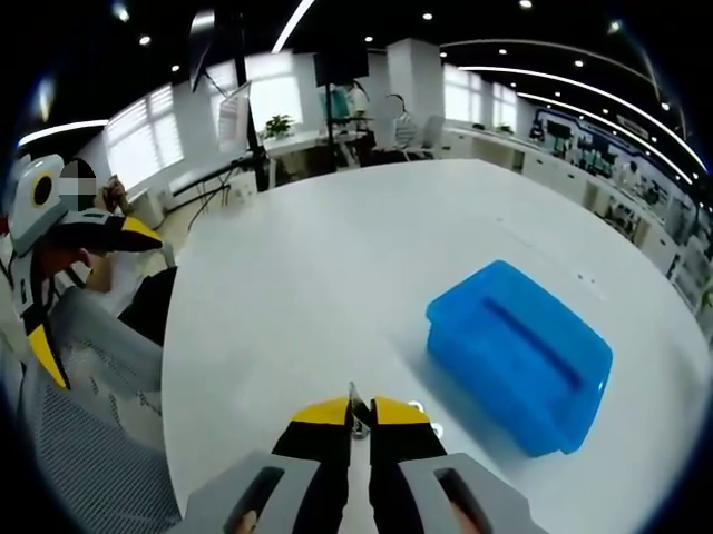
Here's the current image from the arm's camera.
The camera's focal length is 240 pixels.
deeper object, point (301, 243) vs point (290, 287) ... point (301, 243)
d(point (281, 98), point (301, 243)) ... 4.08 m
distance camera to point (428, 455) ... 0.06 m
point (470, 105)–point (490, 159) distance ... 2.45 m
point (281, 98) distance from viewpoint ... 2.83 m
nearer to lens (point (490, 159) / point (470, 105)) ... point (490, 159)
